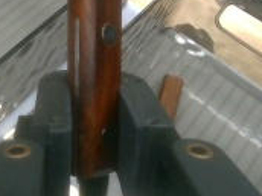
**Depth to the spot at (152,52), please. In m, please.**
0.298

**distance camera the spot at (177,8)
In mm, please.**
297

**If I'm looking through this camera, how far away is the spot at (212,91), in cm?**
29.6

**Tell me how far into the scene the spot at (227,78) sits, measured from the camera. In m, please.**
0.307

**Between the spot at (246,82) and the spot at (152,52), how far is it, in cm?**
8.3

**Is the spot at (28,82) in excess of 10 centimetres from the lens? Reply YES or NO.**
YES

